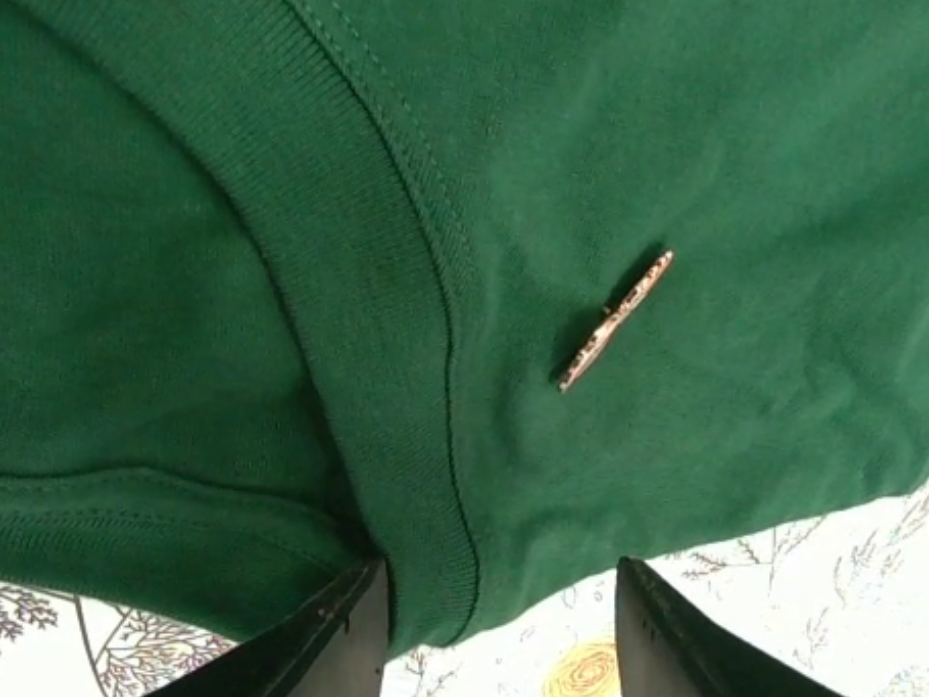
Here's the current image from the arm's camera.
Left of the end effector or right of it, where's the garment at 241,258? left
How far forward along the approach axis does the garment at 241,258 sit relative to the gripper's fingertips in mm? Just the number. 21
